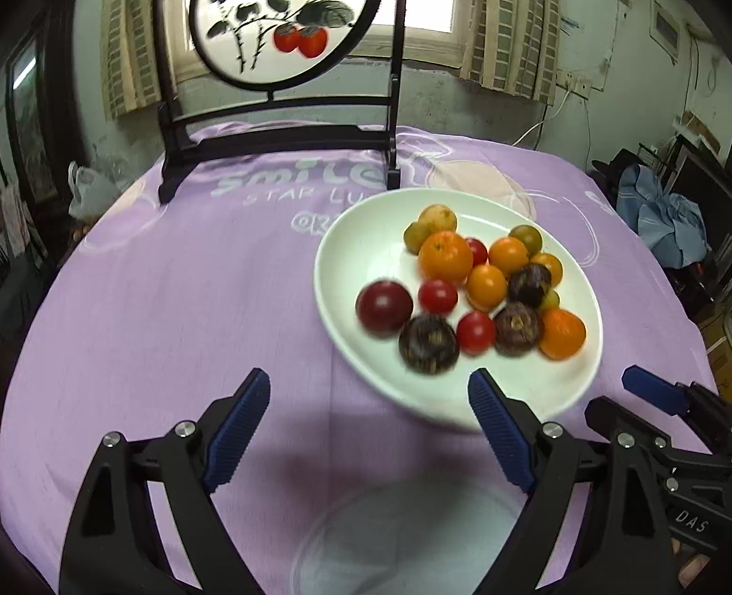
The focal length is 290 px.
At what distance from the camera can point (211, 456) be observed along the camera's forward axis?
0.063 metres

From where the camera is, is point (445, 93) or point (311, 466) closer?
point (311, 466)

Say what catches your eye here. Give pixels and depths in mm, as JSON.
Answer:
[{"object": "purple tablecloth", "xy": [181, 300], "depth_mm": 222}, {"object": "white plate", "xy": [363, 244], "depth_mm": 259}]

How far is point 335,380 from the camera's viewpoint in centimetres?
18.8

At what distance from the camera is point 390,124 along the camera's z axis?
0.334 meters

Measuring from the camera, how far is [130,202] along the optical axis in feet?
1.049

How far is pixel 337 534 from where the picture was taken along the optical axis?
0.125m

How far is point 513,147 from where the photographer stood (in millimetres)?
460

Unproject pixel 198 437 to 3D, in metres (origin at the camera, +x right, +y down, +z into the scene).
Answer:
(-0.050, 0.042, 0.068)

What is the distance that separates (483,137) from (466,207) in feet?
2.814

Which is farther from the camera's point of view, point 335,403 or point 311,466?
point 335,403

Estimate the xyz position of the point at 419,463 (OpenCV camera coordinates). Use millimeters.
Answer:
(33, 103, 154)

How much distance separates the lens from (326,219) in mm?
290

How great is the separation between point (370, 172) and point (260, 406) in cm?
34.2

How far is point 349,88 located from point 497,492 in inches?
41.61

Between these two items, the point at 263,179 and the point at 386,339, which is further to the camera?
the point at 263,179

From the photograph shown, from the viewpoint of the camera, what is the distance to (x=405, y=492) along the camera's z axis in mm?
143
